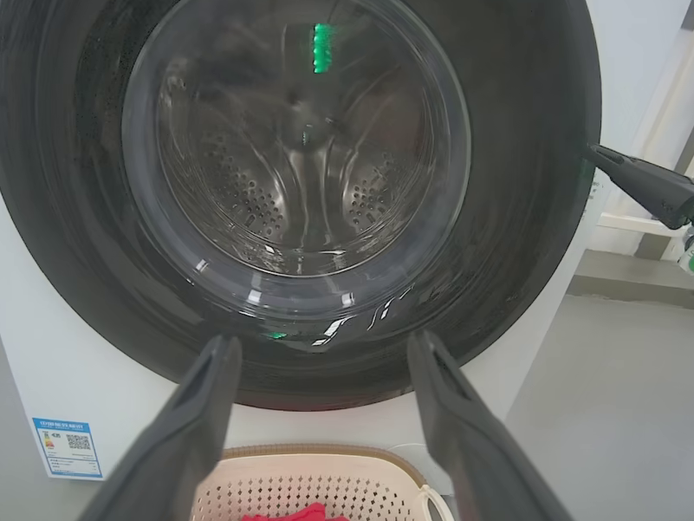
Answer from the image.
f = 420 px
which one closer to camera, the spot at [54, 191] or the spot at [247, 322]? the spot at [54, 191]
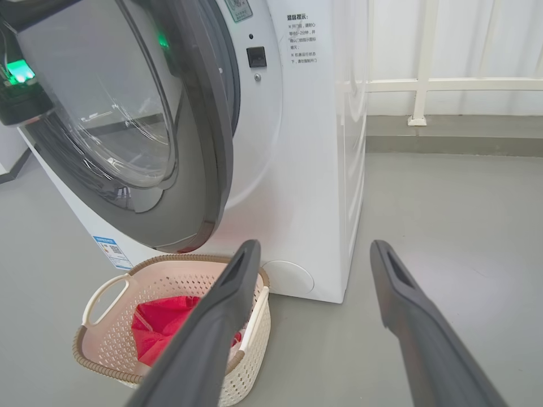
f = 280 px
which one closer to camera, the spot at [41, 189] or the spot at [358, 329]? the spot at [358, 329]
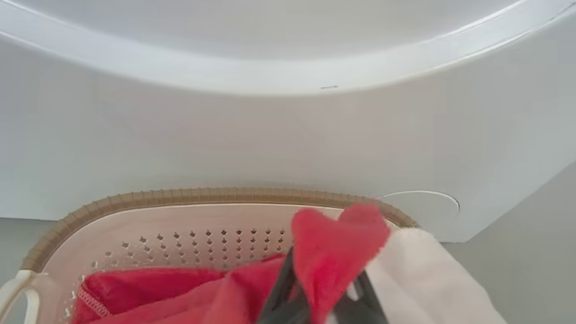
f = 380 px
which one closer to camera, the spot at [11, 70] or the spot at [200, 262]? the spot at [11, 70]
